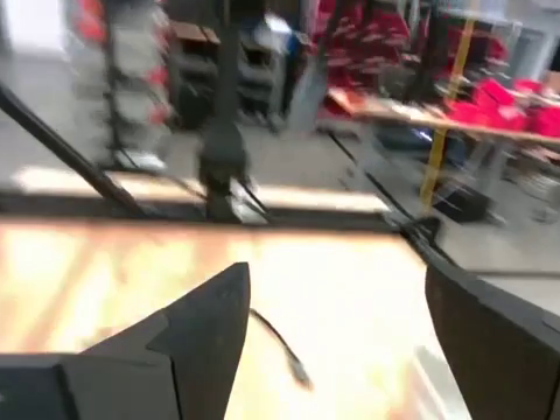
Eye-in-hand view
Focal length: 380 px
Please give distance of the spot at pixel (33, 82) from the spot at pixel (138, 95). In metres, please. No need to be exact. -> ~2.6 m
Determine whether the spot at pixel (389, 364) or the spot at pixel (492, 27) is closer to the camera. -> the spot at pixel (389, 364)
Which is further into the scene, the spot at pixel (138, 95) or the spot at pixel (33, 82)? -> the spot at pixel (33, 82)
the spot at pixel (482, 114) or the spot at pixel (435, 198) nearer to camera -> the spot at pixel (482, 114)
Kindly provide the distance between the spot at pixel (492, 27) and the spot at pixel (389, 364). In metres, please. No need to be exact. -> ~4.4 m
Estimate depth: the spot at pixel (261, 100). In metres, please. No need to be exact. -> ~3.9 m
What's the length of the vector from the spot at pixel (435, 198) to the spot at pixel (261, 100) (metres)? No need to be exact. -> ~2.0 m
